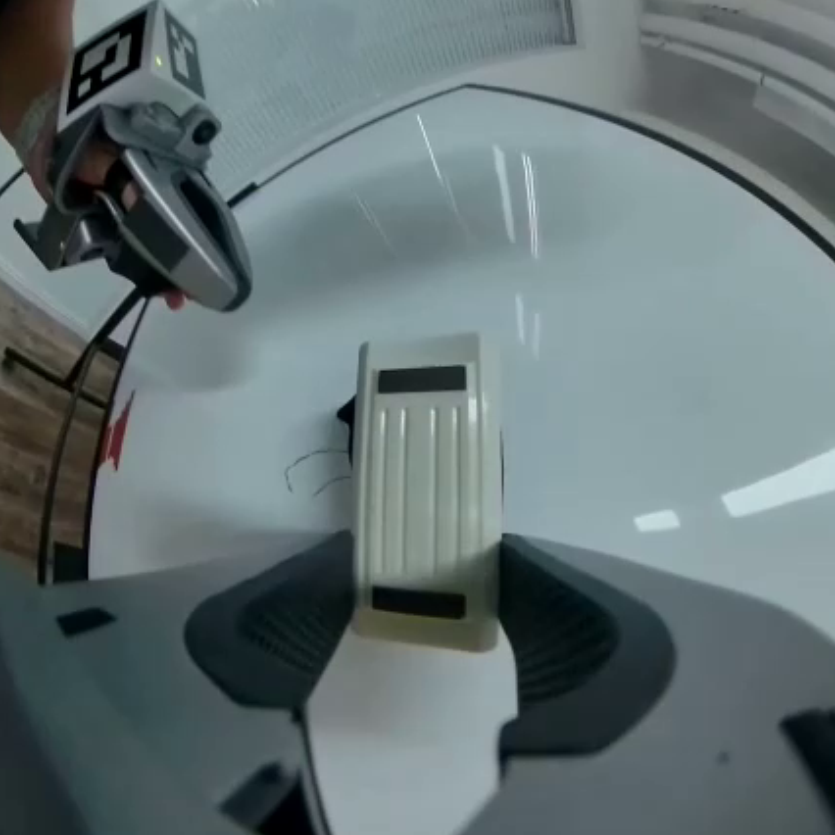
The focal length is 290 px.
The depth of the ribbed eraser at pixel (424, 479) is 0.090 m.
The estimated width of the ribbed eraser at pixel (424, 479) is 0.047 m.
